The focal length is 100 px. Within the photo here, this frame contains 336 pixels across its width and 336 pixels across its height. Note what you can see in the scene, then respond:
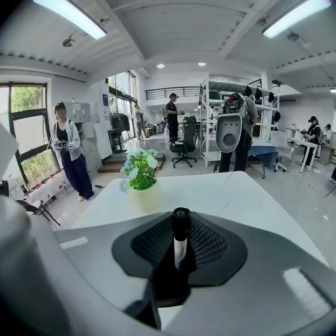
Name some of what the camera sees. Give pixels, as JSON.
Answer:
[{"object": "upright pen", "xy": [180, 226]}]

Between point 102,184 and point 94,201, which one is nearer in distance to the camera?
point 94,201

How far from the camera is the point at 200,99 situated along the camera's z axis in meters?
2.03

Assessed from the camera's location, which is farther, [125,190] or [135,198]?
[135,198]

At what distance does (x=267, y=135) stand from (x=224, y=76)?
4484 mm

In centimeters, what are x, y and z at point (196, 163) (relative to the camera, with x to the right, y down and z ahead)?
(68.9, -10.3, 232.3)

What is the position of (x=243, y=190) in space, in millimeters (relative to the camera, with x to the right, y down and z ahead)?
(291, 92, 313)

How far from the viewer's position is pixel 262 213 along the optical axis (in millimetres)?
205

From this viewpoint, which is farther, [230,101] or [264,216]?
[230,101]

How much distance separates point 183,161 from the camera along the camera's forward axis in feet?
8.29

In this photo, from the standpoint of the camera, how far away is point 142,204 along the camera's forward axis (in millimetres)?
298

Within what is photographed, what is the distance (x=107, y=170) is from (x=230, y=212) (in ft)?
9.37

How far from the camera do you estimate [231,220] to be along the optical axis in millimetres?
223

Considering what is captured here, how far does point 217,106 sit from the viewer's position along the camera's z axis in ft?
6.51

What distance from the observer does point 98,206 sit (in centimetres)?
33.7

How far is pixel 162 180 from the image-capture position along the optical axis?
0.46m

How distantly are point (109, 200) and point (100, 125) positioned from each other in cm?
306.5

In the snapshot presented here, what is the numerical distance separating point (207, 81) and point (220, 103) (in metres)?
0.52
